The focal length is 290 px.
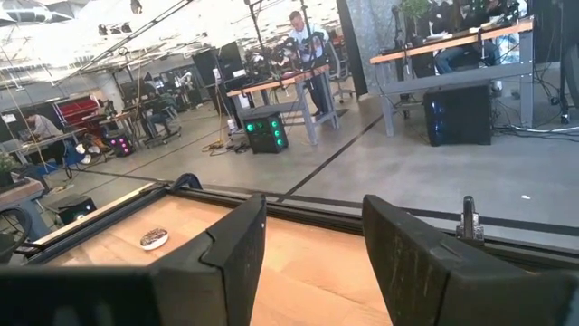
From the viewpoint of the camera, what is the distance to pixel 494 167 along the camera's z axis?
2.10 m

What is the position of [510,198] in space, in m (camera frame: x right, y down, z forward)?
(1.342, 0.224, 1.756)

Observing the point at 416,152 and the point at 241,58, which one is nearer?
the point at 416,152

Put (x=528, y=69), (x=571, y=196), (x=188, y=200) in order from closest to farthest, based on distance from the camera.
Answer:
(x=188, y=200) → (x=571, y=196) → (x=528, y=69)

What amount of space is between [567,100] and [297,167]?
2558mm

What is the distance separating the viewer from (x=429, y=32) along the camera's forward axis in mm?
2837

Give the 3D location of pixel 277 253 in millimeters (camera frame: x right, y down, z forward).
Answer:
(-17, 129, 414)

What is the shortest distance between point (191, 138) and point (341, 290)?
5271 mm

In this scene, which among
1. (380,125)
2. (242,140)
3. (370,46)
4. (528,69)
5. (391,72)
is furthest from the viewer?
(242,140)

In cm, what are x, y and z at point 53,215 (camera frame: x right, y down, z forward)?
(-202.2, 45.9, 249.2)

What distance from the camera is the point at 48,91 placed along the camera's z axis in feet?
14.67

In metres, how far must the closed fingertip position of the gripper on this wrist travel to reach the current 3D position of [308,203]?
2.30

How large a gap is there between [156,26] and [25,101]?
222.9 centimetres

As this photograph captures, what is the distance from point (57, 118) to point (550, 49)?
6.26 metres

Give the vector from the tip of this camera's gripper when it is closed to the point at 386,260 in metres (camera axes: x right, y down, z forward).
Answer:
(0.019, 0.011, -0.022)

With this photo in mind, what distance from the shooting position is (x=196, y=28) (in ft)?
15.10

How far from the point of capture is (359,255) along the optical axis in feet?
1.18

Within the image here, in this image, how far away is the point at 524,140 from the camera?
7.721 ft

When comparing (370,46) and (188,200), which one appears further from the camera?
(370,46)

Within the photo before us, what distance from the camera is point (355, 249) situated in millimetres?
373

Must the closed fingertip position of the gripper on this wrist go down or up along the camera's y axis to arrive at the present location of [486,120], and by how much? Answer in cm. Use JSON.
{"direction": "up", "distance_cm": 35.6}

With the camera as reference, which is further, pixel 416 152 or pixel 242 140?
pixel 242 140

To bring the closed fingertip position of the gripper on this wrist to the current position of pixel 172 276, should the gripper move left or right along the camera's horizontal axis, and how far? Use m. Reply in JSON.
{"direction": "left", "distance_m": 0.026}

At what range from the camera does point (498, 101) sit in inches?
114.27

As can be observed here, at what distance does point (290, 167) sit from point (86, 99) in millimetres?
3842

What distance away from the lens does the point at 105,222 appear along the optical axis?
69.0 cm

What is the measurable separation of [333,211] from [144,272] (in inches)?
16.47
